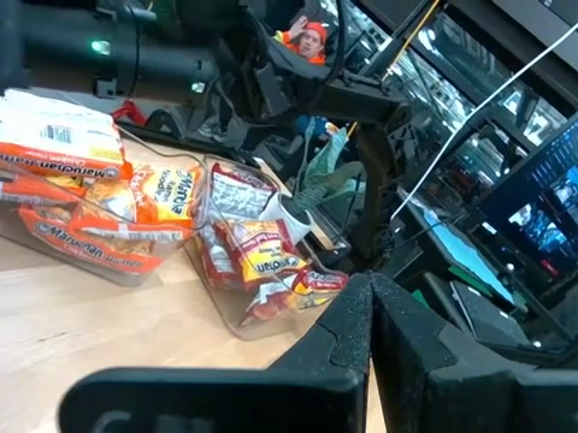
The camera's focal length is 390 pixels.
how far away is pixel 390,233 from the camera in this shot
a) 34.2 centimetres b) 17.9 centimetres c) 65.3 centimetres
c
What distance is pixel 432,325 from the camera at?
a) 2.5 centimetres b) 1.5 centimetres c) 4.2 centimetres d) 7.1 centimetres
d
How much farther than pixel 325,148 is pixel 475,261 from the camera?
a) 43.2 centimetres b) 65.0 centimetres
b
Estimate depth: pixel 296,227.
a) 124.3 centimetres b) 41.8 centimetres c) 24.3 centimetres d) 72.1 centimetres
d
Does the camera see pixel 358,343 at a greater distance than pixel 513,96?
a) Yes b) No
b
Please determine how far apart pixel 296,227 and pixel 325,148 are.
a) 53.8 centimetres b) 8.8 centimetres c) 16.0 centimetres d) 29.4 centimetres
c
